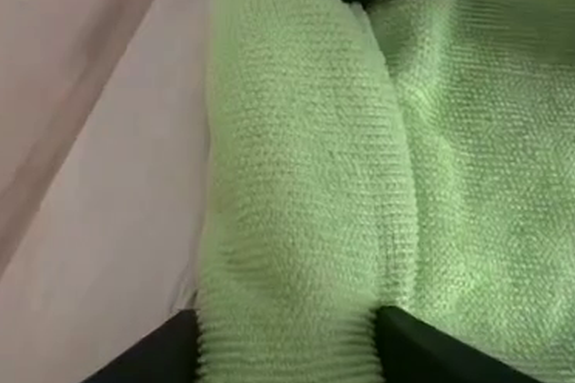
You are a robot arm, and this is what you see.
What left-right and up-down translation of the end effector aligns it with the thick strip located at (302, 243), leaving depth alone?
0.3 centimeters to the right, then 1.7 centimeters up.

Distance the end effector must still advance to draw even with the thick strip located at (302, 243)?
~0.9 centimeters.

